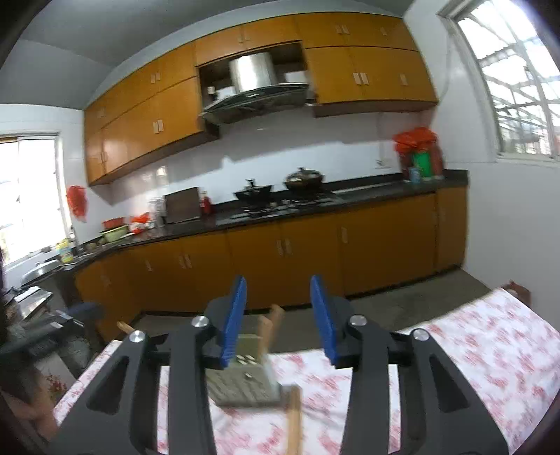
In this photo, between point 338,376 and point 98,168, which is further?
point 98,168

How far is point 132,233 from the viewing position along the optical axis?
1.951m

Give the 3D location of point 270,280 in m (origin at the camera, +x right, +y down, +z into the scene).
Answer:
(-0.058, 0.374, 1.520)

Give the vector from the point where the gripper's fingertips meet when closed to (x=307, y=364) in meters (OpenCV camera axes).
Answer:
(0.059, 0.248, 0.252)

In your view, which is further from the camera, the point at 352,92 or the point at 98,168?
the point at 98,168

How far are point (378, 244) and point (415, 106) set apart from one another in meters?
1.351

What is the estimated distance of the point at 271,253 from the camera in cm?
147.1

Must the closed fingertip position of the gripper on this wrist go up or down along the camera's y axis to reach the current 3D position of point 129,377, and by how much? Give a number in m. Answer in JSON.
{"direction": "down", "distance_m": 0.017}

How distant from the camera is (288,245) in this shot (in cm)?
144.9

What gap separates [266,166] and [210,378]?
1818mm

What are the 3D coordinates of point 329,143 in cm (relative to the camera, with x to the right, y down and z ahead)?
(45.9, -76.9, 180.6)

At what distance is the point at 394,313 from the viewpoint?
1239 mm

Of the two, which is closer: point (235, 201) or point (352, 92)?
point (352, 92)

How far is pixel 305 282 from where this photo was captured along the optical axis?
150.6 centimetres

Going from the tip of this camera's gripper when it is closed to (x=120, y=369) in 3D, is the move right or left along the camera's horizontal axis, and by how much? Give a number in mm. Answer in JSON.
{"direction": "left", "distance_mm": 62}

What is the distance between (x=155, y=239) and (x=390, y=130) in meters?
2.317

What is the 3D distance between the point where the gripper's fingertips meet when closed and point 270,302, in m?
1.534

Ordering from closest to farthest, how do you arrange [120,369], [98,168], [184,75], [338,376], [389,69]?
[120,369], [338,376], [389,69], [184,75], [98,168]

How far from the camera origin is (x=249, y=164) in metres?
1.910

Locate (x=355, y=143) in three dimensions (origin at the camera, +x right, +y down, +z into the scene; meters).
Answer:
(0.710, -0.781, 1.781)

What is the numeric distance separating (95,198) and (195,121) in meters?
1.629

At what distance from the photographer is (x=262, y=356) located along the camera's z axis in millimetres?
248

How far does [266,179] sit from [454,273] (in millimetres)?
1936

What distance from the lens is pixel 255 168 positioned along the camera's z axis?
191.1cm

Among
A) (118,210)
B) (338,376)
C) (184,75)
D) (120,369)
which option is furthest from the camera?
(118,210)

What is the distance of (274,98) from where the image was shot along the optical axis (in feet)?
4.720

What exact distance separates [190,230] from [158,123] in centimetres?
101.1
